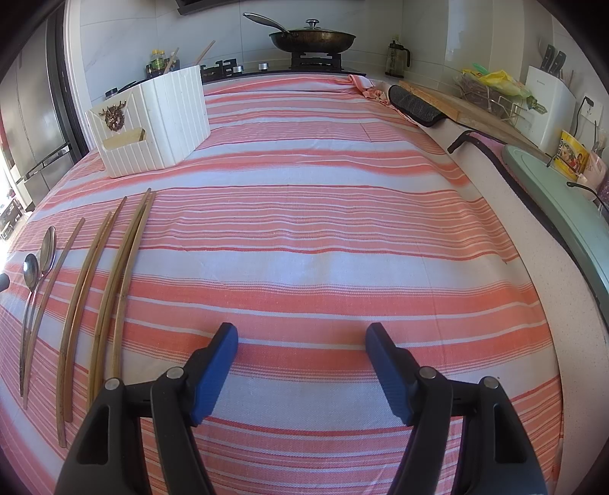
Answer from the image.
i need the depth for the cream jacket There isn't a cream jacket in this view.
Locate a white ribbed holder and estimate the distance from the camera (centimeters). (152, 122), 19.6 cm
